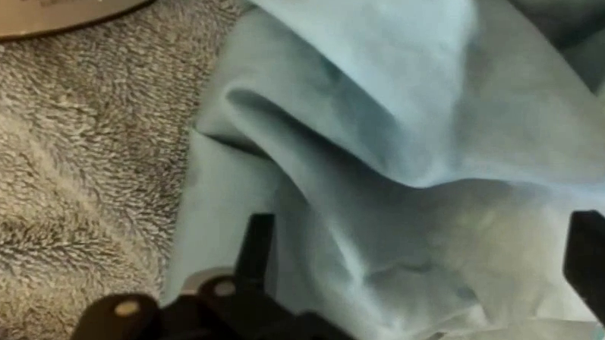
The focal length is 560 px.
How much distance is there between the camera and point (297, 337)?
0.093 meters

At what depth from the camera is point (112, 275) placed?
20.4 cm

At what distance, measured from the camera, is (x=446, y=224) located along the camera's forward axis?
0.662ft

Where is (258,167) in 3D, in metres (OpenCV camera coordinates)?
(-0.013, -0.001, 0.170)

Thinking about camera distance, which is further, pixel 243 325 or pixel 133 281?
pixel 133 281

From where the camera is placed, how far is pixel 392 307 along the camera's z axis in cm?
19.0

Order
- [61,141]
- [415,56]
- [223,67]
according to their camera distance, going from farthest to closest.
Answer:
[61,141], [223,67], [415,56]

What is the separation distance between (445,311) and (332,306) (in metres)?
0.043

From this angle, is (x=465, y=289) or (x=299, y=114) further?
(x=465, y=289)

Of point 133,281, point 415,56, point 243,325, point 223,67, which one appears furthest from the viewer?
point 133,281

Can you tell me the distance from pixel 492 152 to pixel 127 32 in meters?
0.121

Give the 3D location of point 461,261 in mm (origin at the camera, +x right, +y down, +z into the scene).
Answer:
(60, 34, 208)

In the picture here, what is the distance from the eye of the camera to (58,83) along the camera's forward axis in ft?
0.584

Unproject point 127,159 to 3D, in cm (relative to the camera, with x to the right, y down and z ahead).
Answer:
(-5.9, -0.4, 19.1)

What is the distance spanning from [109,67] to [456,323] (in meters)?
0.154

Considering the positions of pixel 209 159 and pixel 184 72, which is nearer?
pixel 209 159

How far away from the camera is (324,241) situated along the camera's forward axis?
180 mm

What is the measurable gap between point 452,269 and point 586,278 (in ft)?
0.204

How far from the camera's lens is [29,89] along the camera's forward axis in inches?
6.89

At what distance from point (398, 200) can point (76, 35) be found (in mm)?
117

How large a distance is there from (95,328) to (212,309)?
0.070 ft

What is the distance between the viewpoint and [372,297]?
0.185 meters

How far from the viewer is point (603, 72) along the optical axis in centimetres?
18.9
